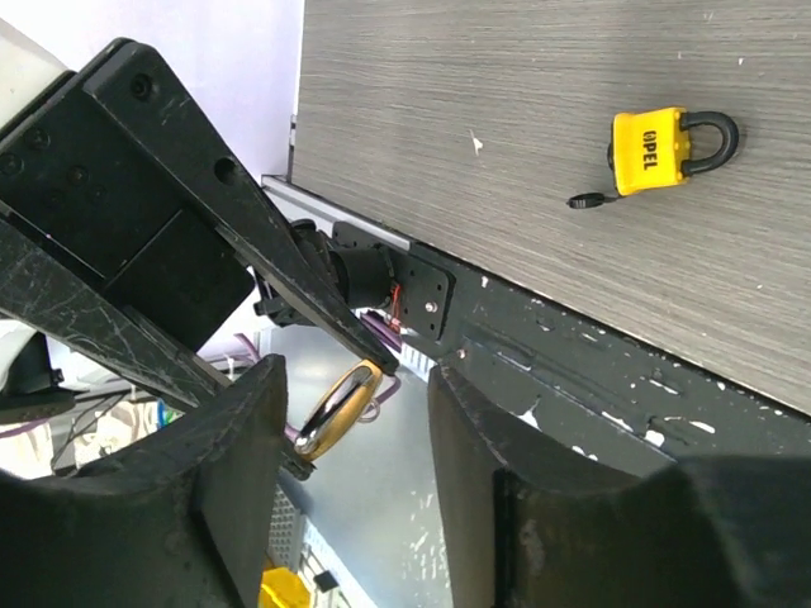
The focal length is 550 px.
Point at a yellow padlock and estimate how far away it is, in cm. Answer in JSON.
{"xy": [650, 161], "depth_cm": 31.9}
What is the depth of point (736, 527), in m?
0.03
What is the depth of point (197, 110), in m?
0.16
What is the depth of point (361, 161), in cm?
59.7
